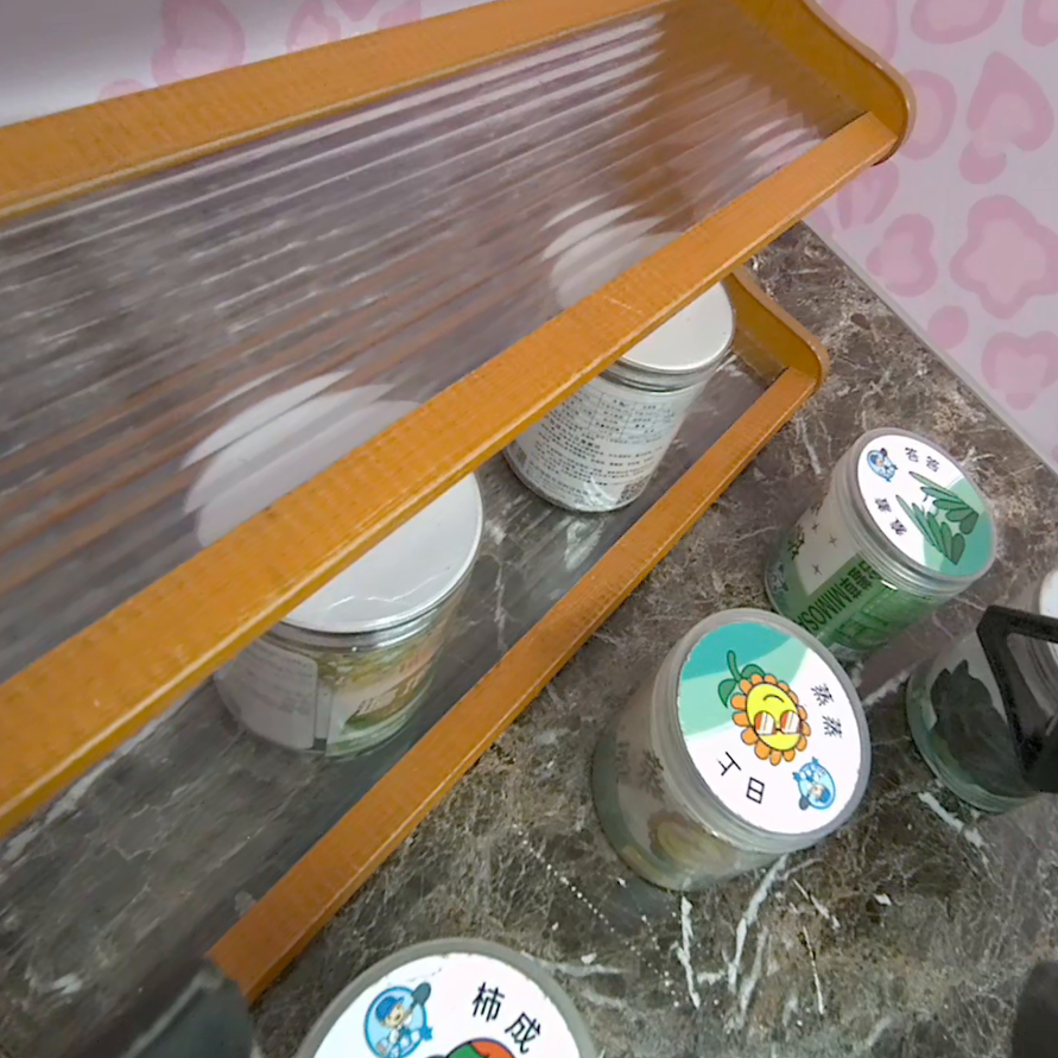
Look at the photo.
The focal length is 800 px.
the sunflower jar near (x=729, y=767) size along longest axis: 113 mm.
